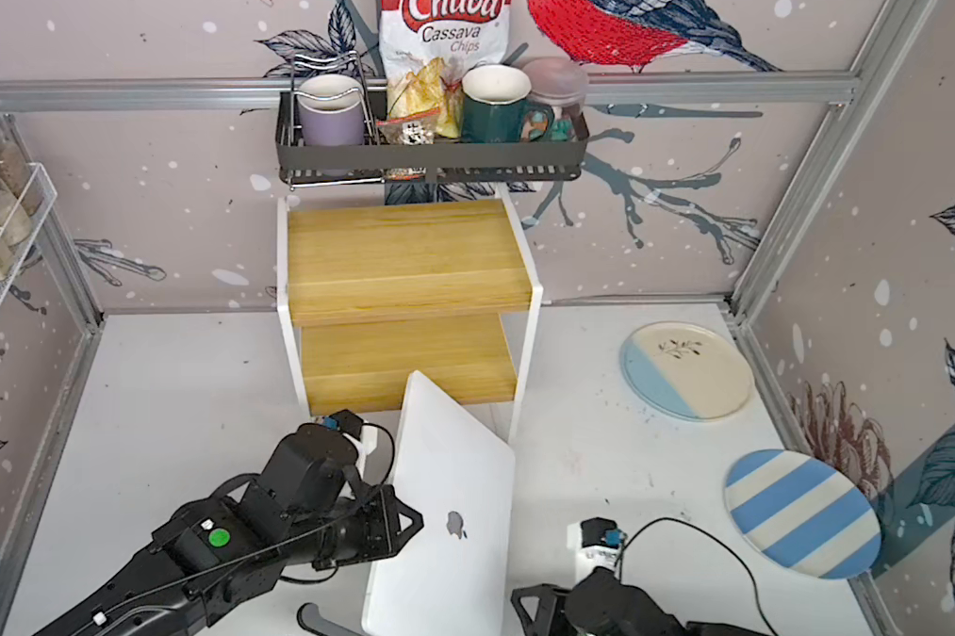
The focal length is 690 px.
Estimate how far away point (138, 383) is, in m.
1.166
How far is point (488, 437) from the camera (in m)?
0.890
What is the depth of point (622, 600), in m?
0.583
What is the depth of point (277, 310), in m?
0.745
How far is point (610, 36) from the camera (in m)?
0.934
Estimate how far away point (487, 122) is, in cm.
83.5
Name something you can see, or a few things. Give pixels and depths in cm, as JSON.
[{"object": "blue striped plate", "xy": [792, 510], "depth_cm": 96.9}, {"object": "red Chuba chips bag", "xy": [447, 6], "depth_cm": 80.1}, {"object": "cream and blue plate", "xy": [684, 370], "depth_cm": 114.1}, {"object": "green mug", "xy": [495, 101], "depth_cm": 81.1}, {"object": "purple mug", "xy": [333, 112], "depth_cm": 82.2}]
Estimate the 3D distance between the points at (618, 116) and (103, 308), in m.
0.944
